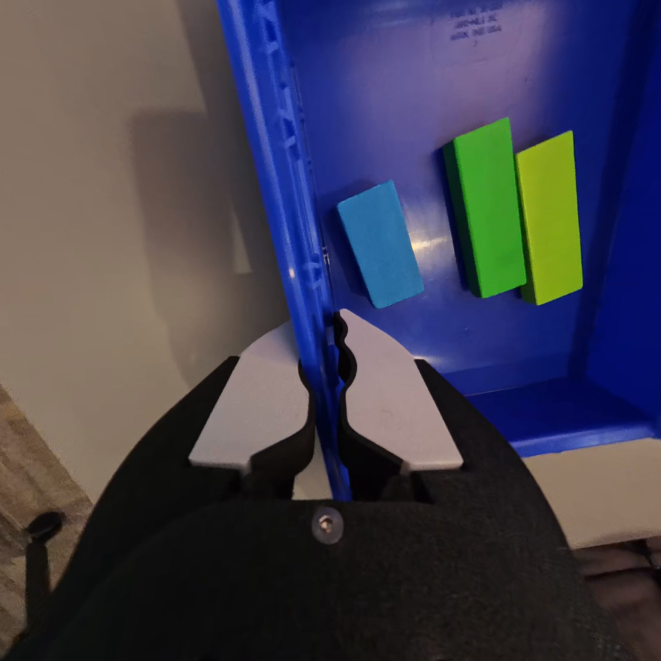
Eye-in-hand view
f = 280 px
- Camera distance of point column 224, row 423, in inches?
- The camera is 2.8 inches from point column 224, row 423.
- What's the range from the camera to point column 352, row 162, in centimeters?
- Looks like 15.8 centimeters.
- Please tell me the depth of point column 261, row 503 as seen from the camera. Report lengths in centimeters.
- About 5.2 centimeters from the camera.
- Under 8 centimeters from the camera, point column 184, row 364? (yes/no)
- No
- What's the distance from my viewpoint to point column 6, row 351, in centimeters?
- Close to 19.2 centimeters.
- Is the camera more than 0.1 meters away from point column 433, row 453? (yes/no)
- No
